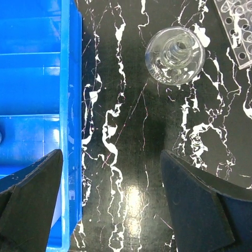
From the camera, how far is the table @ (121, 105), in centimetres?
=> The camera is 32.7 cm from the table @ (121, 105).
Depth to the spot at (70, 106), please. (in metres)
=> The spot at (70, 106) sits about 0.264 m away.
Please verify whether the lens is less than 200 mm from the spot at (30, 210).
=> yes
